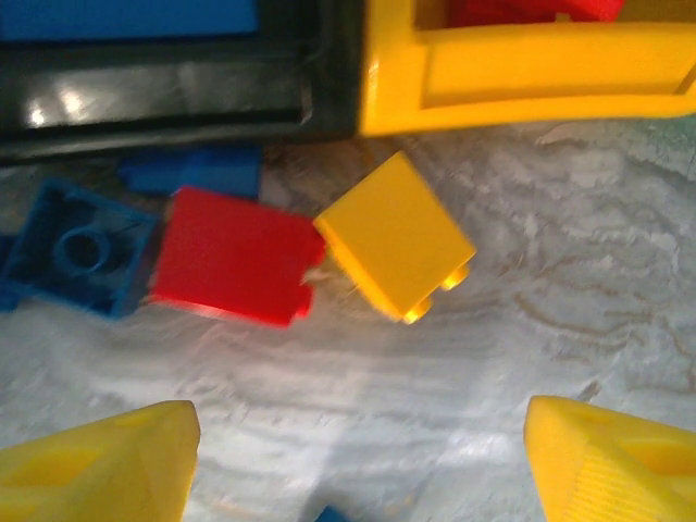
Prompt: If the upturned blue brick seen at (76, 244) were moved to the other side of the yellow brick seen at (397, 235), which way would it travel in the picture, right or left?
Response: right

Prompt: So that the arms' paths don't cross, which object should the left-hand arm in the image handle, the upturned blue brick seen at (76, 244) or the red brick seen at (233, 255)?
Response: the upturned blue brick

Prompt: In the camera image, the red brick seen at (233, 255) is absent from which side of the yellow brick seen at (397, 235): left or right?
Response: right

